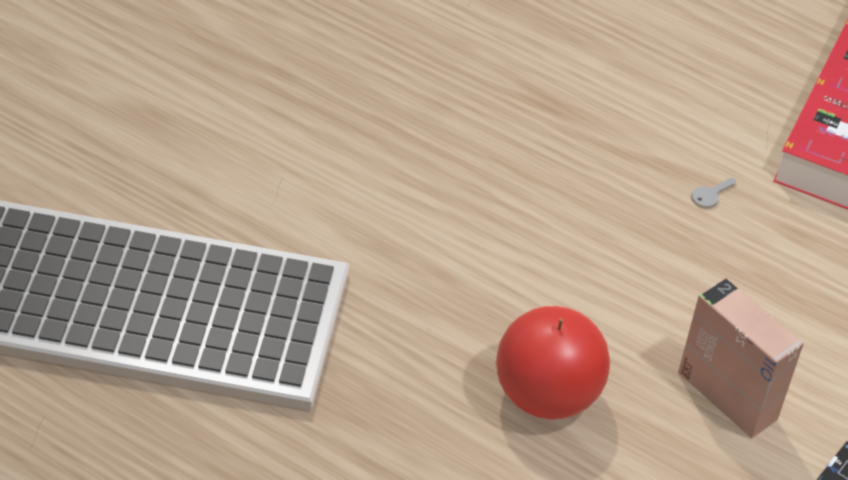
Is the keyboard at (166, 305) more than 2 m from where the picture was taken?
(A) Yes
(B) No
B
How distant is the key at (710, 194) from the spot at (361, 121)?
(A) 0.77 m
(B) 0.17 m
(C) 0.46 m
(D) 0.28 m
D
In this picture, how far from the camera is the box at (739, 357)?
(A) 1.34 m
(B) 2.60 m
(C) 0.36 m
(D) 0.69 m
A
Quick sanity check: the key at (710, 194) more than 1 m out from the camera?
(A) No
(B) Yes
B
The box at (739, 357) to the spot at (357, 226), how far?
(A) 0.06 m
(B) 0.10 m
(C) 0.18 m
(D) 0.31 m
D
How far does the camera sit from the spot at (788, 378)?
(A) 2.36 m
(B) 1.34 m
B
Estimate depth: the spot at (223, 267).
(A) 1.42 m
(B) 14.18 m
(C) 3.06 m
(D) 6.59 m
A
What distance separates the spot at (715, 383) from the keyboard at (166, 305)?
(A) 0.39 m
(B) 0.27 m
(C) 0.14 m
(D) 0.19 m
A
